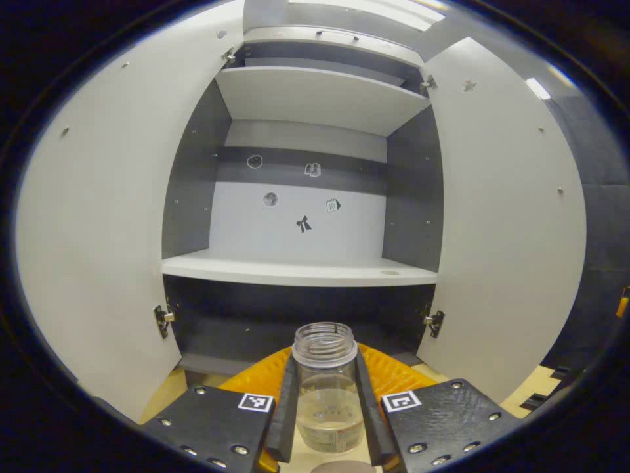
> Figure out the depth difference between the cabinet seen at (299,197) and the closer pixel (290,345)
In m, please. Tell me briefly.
Compared with pixel (290,345), the cabinet seen at (299,197) is farther from the lens by 0.18 meters.
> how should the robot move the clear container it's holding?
keep it upright and move it slowly, since it has no lid on.
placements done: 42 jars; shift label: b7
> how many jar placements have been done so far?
42 jars have been placed so far.
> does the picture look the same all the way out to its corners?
no, the corners are black
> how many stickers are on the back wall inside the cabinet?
five
